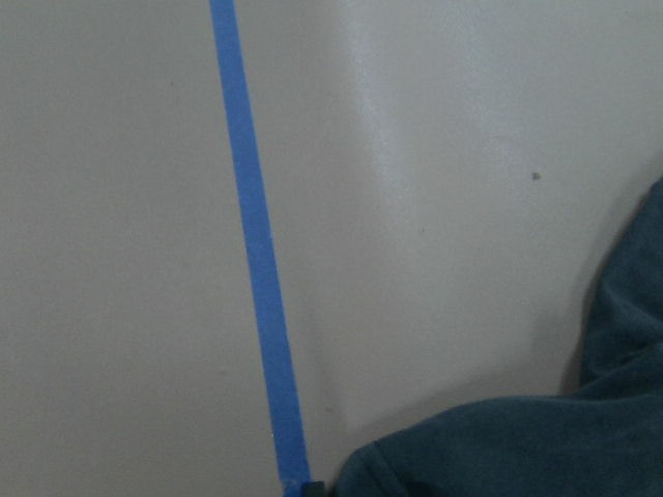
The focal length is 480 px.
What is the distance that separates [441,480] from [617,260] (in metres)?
0.116

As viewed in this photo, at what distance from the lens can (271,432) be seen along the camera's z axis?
16.0cm

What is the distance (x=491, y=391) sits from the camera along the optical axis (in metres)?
0.176

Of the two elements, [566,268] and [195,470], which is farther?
[566,268]

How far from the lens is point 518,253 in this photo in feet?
0.639

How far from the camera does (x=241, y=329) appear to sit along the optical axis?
0.168 m

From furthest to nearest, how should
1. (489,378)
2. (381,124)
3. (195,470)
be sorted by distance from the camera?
(381,124)
(489,378)
(195,470)

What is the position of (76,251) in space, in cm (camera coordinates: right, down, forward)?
(-8.9, 0.0, 16.7)

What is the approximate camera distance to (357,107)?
20.2 centimetres

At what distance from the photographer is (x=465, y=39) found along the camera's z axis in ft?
0.731

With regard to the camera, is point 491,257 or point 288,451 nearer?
point 288,451

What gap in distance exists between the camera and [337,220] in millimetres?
186

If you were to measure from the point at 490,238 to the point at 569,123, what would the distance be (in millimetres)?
72

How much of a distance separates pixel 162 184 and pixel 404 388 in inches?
4.56

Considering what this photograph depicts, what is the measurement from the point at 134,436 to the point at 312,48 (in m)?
0.166

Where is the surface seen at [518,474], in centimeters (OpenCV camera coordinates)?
(6.1, 7.3, 15.6)

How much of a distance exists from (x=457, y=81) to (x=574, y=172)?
6.5cm

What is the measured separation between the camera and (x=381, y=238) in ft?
0.613

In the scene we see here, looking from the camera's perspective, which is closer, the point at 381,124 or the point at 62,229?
the point at 62,229

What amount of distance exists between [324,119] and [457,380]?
0.115 metres

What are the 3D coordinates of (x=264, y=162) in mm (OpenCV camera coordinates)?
(-26, -35, 188)

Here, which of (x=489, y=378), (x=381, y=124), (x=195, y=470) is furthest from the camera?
(x=381, y=124)

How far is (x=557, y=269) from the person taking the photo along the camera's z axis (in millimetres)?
196
